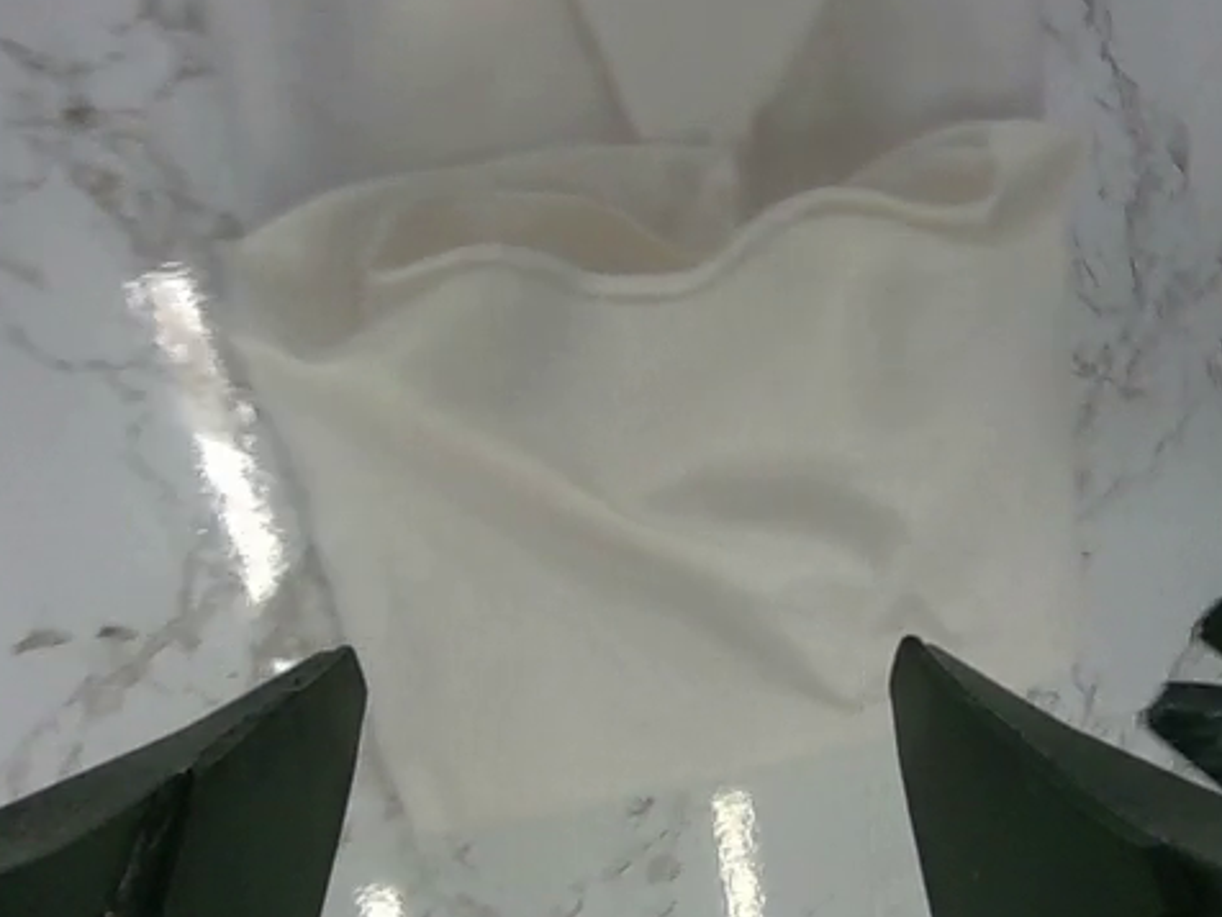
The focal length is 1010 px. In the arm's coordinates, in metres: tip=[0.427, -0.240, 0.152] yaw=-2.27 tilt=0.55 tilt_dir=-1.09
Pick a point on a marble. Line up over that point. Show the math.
Marble: pixel (57, 561)
Spot straight below the gripper: (511, 430)
Offset right in the image: about -0.123 m
Offset up in the image: about -0.031 m
Image right, in the arm's axes = (cos(yaw), sin(yaw)) = (cos(-2.27), sin(-2.27)) = (-0.644, -0.765)
Image up, in the arm's axes = (-sin(yaw), cos(yaw)) = (0.765, -0.644)
Move = offset right * image right + offset up * image up = -0.123 * (-0.644, -0.765) + (-0.031) * (0.765, -0.644) = (0.055, 0.114) m
Goal = tip + move = (0.427, -0.240) + (0.055, 0.114) = (0.482, -0.126) m
Distance to move = sqrt(0.055^2 + 0.114^2) = 0.127 m
Lined up before moving (within 0.02 m)? 0.127 >= 0.02, so no
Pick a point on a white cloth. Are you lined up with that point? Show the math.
White cloth: pixel (650, 455)
Spot straight below the gripper: (511, 430)
Offset right in the image: about 0.037 m
Offset up in the image: about -0.008 m
Image right, in the arm's axes = (cos(yaw), sin(yaw)) = (cos(-2.27), sin(-2.27)) = (-0.644, -0.765)
Image up, in the arm's axes = (-sin(yaw), cos(yaw)) = (0.765, -0.644)
Move = offset right * image right + offset up * image up = 0.037 * (-0.644, -0.765) + (-0.008) * (0.765, -0.644) = (-0.030, -0.023) m
Goal = tip + move = (0.427, -0.240) + (-0.030, -0.023) = (0.397, -0.263) m
Distance to move = sqrt((-0.030)^2 + (-0.023)^2) = 0.038 m
Lined up (within 0.02 m)? 0.038 >= 0.02, so no
